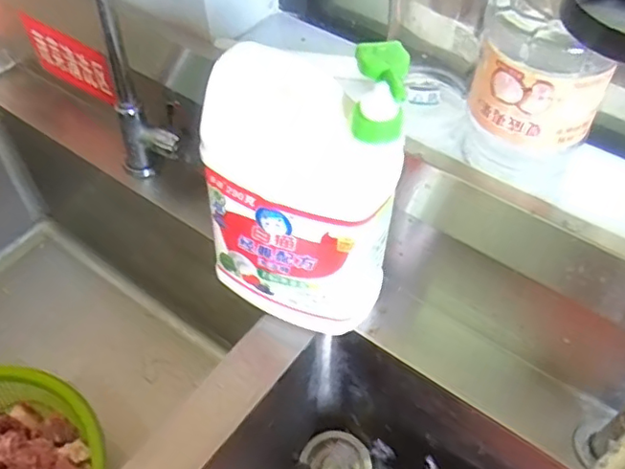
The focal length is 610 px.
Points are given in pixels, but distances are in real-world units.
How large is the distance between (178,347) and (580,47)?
0.625m

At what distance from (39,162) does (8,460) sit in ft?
1.374

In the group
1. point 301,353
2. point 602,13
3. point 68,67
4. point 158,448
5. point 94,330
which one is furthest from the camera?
point 94,330

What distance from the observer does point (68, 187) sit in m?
0.931

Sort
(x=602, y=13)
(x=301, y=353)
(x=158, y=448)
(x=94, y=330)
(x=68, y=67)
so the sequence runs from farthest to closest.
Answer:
(x=94, y=330), (x=68, y=67), (x=301, y=353), (x=158, y=448), (x=602, y=13)

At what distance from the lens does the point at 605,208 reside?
0.516 m

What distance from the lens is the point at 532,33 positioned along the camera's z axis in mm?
406

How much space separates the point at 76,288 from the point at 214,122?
550 mm

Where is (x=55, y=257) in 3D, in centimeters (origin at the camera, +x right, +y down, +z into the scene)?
(-38.1, 3.5, 90.9)

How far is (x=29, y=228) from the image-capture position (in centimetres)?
93.7

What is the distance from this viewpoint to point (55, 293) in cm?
88.2

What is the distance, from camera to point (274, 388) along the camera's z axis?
0.535m

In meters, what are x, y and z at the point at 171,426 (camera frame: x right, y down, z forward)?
(-0.114, 0.155, 0.496)

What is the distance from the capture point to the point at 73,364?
2.726 feet

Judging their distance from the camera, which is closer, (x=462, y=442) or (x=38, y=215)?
(x=462, y=442)

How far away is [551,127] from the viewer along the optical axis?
449 millimetres

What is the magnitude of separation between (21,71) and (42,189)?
0.595ft

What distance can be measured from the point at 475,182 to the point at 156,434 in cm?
33.3

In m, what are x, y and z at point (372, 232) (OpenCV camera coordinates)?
(0.044, -0.002, 0.451)

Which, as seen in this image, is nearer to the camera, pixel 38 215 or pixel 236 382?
pixel 236 382

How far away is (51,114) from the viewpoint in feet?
2.635

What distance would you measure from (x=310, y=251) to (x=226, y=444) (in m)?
0.179

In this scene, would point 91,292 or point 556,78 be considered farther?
point 91,292
